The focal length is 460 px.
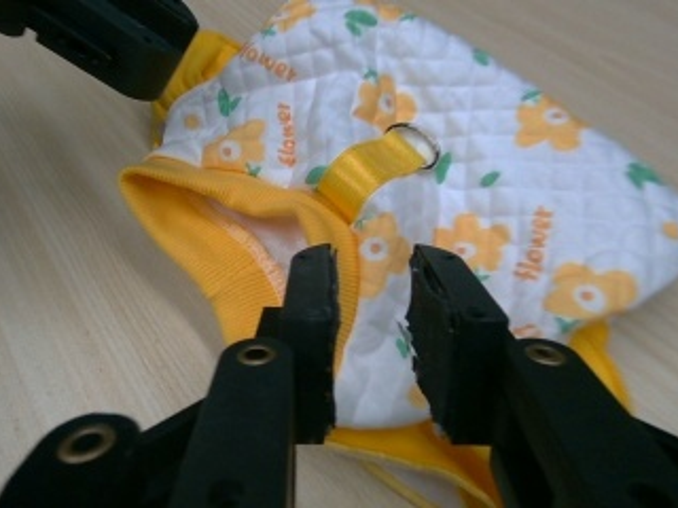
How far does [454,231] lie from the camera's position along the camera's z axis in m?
0.172

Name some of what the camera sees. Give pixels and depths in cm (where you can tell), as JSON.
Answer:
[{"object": "cloth", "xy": [475, 168], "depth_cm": 17.9}, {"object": "metal ring", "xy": [409, 144]}]

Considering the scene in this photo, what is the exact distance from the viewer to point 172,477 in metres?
0.061

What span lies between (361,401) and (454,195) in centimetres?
8.5

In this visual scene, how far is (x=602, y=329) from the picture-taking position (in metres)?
0.164

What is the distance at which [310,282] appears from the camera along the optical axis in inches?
3.28

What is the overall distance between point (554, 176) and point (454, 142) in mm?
39

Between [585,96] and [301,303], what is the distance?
9.26 inches

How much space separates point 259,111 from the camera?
0.196 m

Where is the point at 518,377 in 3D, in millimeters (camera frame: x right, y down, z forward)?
(26, 18, 66)

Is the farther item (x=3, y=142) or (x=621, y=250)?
(x=3, y=142)

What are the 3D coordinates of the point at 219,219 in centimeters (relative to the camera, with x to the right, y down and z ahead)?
(-4.7, -1.4, 17.9)

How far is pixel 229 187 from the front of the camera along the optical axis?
6.81 inches

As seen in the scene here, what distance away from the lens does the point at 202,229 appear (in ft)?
0.583

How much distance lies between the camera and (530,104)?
0.182 meters

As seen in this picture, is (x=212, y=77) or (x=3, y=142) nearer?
(x=212, y=77)

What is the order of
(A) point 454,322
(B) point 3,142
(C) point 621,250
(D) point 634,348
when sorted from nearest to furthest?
(A) point 454,322 < (C) point 621,250 < (D) point 634,348 < (B) point 3,142

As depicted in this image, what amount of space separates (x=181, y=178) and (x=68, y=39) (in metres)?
0.059
